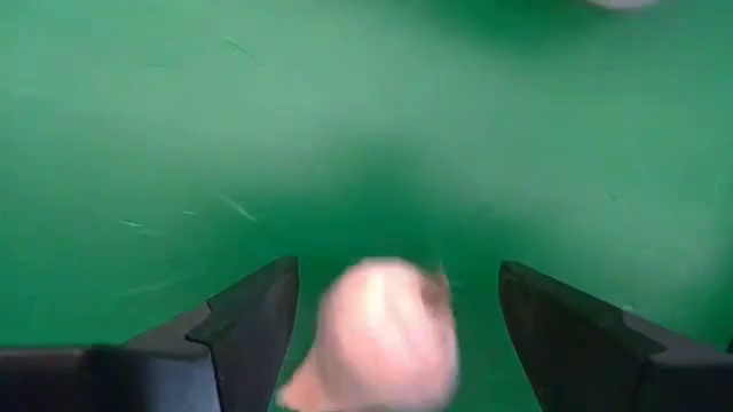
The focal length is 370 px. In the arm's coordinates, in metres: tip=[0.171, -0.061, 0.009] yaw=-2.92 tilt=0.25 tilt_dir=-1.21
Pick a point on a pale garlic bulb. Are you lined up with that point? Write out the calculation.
Pale garlic bulb: pixel (384, 342)
Where the gripper would land: (400, 257)
Offset right in the picture: about -0.006 m
Offset up in the picture: about -0.017 m
Picture right, in the arm's axes = (cos(yaw), sin(yaw)) = (cos(-2.92), sin(-2.92)) = (-0.976, -0.220)
Picture up, in the arm's axes = (-sin(yaw), cos(yaw)) = (0.220, -0.976)
Move = offset right * picture right + offset up * picture up = -0.006 * (-0.976, -0.220) + (-0.017) * (0.220, -0.976) = (0.002, 0.018) m
Target = tip + move = (0.171, -0.061) + (0.002, 0.018) = (0.173, -0.043) m
Length of the move = sqrt(0.002^2 + 0.018^2) = 0.018 m
Lined up (within 0.02 m)? 0.018 < 0.02, so yes
